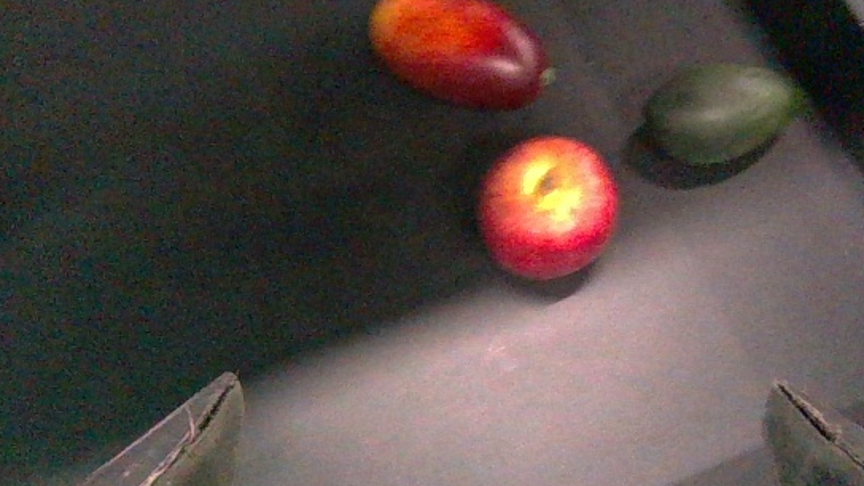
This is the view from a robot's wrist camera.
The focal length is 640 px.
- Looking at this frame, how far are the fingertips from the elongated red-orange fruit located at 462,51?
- 13.1 inches
